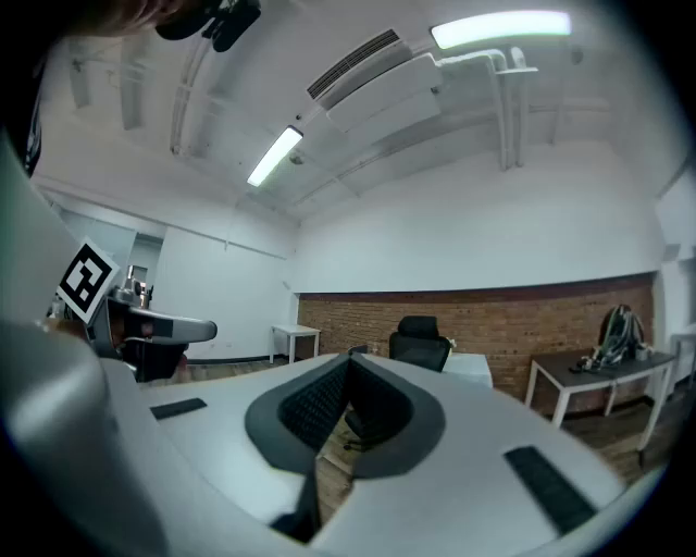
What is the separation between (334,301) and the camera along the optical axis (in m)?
2.634

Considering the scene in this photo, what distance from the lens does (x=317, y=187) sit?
100.92 inches

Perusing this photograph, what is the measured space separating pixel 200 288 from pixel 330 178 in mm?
2666

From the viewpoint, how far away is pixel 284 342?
2.991 m

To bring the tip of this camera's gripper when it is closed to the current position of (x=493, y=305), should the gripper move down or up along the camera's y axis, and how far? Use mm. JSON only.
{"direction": "down", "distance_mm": 241}

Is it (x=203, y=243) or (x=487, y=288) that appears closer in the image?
(x=487, y=288)

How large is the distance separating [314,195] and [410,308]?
236.0cm

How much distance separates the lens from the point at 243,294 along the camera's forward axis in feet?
8.268

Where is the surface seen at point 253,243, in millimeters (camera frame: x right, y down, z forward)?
(-1779, -593, 2724)

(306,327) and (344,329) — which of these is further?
(306,327)

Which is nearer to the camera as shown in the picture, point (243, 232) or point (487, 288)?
point (487, 288)

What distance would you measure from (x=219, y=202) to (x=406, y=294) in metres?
3.300

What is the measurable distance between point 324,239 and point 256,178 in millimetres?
1460

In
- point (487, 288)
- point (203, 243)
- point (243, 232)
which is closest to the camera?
point (487, 288)

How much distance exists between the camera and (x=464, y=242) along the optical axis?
147.7 centimetres

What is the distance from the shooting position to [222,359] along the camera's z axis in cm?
210.9

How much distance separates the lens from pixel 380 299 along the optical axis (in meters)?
2.133

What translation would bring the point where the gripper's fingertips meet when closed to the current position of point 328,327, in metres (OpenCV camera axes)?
(-0.353, 0.813, 2.503)

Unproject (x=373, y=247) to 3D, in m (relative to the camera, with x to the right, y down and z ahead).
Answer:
(0.306, -0.377, 2.179)

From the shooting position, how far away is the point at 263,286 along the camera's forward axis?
282.3 centimetres

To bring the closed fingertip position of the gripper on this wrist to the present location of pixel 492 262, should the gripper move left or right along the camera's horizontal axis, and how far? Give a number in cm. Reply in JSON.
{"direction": "right", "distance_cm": 136.5}

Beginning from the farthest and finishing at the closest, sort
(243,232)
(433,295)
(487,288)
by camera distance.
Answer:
(243,232), (433,295), (487,288)

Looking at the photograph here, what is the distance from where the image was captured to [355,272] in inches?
90.83

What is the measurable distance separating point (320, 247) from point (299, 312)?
1384 mm

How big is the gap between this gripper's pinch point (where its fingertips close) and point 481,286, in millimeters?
1750

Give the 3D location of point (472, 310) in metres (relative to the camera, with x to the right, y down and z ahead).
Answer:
(1.238, 0.359, 1.427)

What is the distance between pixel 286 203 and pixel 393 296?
2.746 metres
